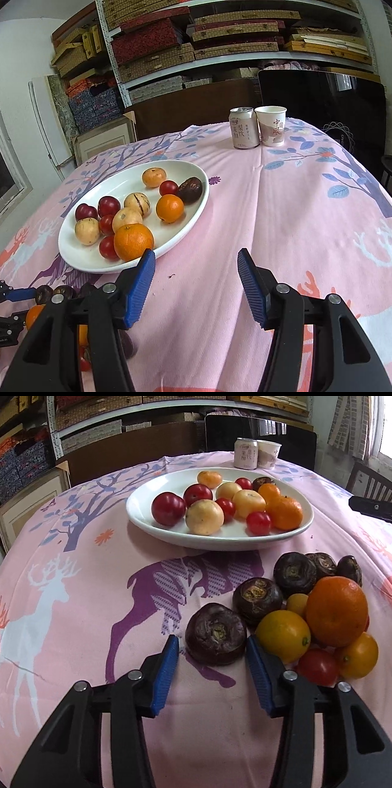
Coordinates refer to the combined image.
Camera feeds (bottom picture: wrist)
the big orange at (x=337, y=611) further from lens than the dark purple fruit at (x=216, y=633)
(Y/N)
N.
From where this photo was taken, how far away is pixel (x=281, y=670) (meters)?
0.079 m.
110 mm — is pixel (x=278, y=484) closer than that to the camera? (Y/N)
N.
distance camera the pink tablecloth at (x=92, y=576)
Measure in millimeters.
187 mm.
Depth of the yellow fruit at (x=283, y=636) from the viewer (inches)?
3.9 in.
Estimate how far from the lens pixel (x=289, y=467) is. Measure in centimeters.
42.4 cm.
